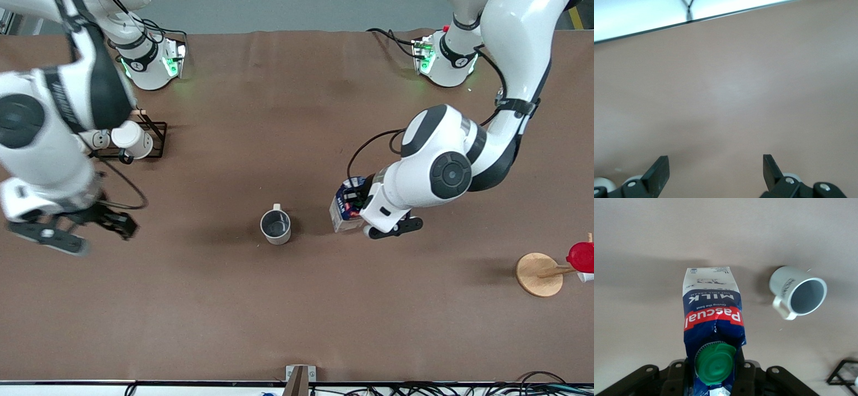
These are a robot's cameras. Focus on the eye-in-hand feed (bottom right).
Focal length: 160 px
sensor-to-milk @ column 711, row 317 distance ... 5in.
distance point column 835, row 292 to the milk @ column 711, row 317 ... 18in.
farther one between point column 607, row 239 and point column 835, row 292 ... Point column 835, row 292.
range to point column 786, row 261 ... 15in.
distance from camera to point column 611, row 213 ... 11in.
